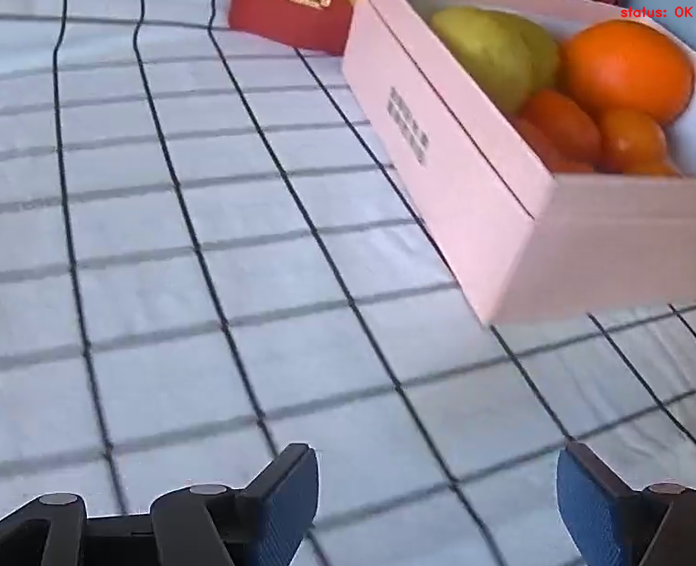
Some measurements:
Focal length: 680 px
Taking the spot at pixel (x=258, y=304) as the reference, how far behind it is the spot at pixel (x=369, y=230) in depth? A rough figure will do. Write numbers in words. four centimetres
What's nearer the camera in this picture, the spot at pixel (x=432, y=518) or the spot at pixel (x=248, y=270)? the spot at pixel (x=432, y=518)
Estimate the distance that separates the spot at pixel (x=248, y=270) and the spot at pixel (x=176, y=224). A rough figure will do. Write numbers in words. four centimetres
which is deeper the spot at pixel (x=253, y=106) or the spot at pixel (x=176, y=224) the spot at pixel (x=253, y=106)
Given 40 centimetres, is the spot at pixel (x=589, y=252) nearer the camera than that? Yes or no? yes
